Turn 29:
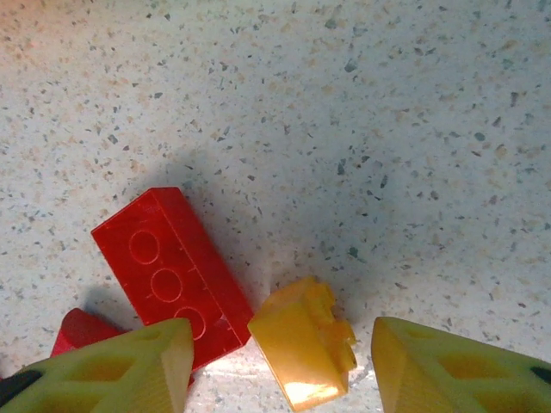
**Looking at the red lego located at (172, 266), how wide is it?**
about 1.4 in

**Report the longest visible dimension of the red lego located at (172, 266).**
about 2.5 in

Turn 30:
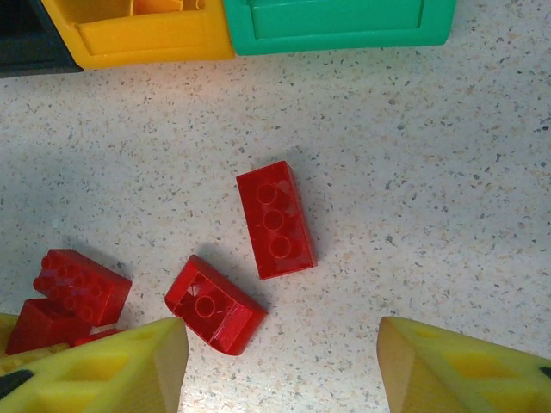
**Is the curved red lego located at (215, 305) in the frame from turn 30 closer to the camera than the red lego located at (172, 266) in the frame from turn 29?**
no

